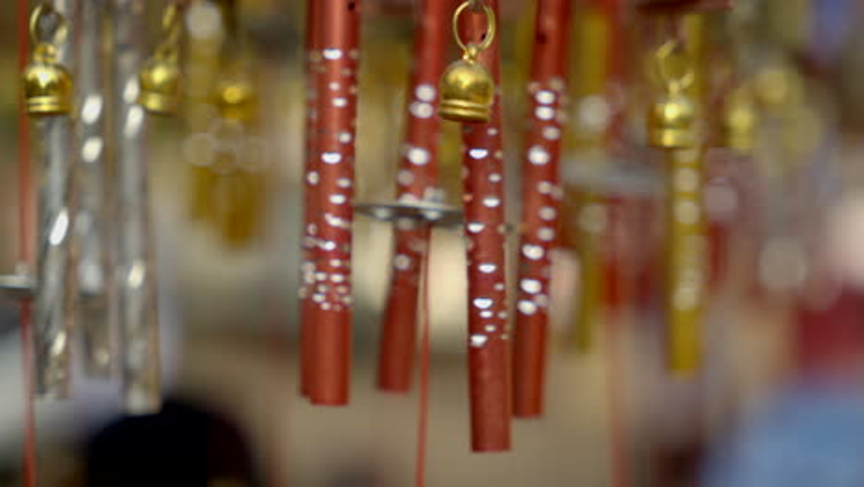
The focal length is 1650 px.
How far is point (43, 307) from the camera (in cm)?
43.0
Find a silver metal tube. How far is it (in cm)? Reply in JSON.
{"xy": [52, 261], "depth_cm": 43.0}
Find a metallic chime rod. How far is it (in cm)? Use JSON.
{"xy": [682, 205], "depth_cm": 53.5}
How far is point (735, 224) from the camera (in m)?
0.712
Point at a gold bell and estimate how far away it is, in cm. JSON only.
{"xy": [468, 91], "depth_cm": 39.6}
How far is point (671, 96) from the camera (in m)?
0.472
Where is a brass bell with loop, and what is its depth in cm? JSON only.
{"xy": [672, 107], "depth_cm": 46.6}
